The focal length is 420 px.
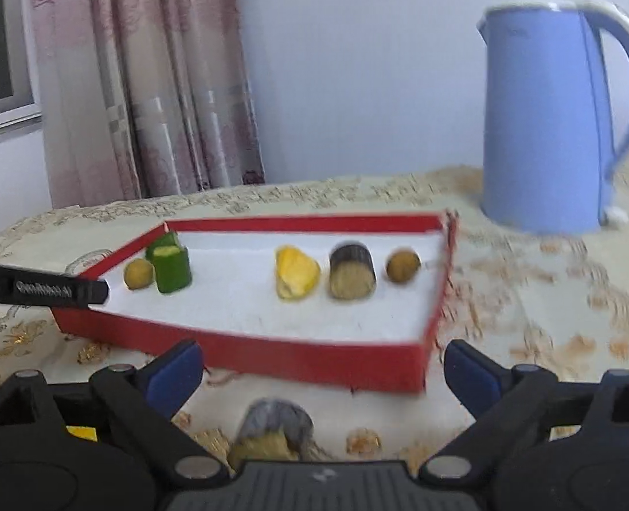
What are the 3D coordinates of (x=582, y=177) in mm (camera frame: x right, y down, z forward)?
(262, -74, 354)

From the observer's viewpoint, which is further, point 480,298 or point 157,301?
point 157,301

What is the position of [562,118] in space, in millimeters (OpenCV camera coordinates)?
(234, -128, 341)

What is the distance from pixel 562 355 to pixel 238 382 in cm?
19.9

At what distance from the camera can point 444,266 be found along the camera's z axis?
0.33m

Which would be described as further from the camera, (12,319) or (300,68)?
(300,68)

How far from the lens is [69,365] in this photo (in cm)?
28.7

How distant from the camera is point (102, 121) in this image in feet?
3.03

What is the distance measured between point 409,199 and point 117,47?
0.84 m

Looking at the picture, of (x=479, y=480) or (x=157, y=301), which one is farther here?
(x=157, y=301)

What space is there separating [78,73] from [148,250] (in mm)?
714

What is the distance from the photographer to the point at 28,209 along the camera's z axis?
0.98 metres

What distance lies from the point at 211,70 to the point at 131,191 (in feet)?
1.43

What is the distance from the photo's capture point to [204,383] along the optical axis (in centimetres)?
25.5

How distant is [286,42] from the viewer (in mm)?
1222

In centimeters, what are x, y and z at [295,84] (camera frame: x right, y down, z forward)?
(-6.3, -53.5, 126.8)

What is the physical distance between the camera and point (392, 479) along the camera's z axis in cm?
5.5

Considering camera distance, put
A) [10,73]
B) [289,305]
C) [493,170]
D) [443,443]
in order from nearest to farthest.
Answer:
[443,443] → [289,305] → [493,170] → [10,73]

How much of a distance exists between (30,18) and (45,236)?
0.73 metres

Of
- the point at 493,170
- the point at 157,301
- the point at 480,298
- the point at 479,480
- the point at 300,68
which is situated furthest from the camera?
the point at 300,68

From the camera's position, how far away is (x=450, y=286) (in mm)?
321

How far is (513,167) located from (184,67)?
98.4 cm

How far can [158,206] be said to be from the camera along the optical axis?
2.178 ft
